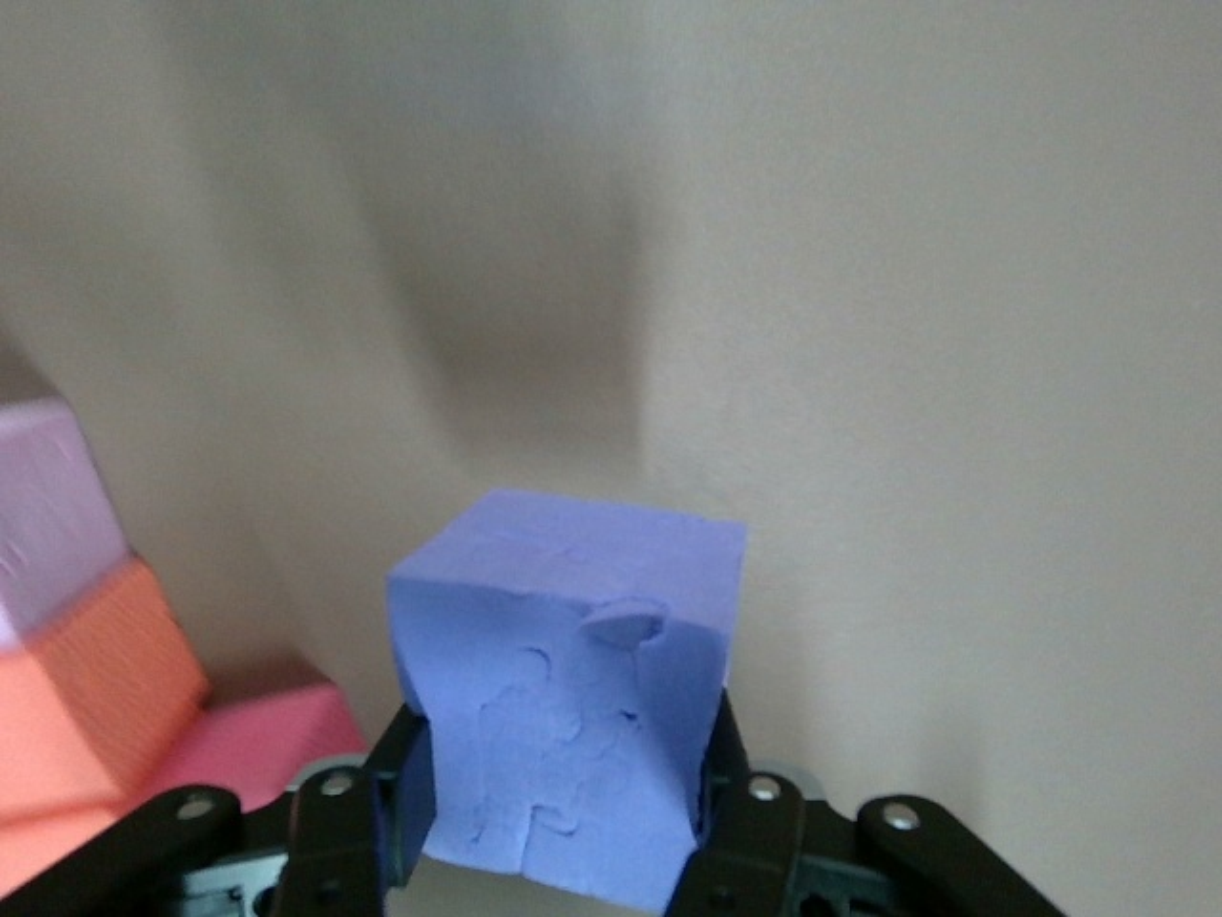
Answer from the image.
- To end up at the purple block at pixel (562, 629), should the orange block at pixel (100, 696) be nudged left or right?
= right
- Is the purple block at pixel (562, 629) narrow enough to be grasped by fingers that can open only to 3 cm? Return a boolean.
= false
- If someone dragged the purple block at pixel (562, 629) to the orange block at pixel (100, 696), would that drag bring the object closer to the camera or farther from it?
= farther
